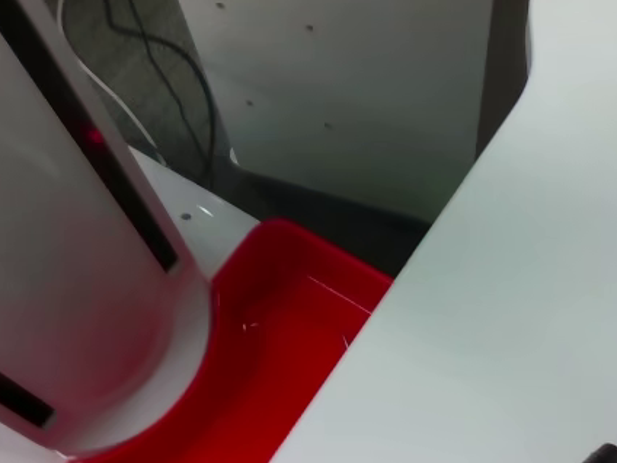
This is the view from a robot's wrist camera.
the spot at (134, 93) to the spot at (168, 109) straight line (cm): 7.4
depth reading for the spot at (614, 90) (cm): 33.4
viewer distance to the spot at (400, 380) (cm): 29.4
